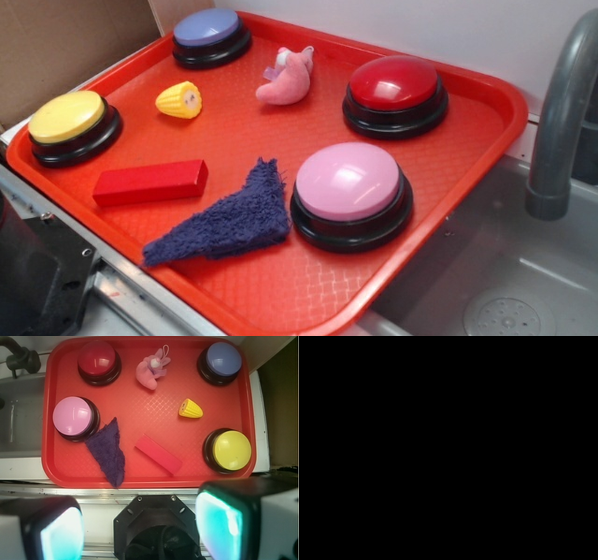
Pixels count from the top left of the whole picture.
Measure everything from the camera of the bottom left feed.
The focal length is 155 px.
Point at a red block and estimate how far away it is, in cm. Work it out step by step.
Pixel: (158, 454)
Endpoints: (138, 439), (179, 469)
Size in pixels = sqrt((179 - 138)^2 + (469 - 439)^2) = 51 px
True size: about 9.3 cm
Distance = focal length * true size / size in pixels = 155 * 9.3 / 51 = 28.3 cm
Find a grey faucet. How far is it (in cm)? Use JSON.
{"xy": [18, 357], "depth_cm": 26.7}
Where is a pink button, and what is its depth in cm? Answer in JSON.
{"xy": [72, 415], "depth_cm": 26.6}
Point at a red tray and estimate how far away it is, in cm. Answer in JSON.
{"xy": [141, 471], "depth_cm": 29.4}
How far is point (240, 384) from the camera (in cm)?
30.2
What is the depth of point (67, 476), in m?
0.289
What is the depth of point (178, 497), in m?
0.290
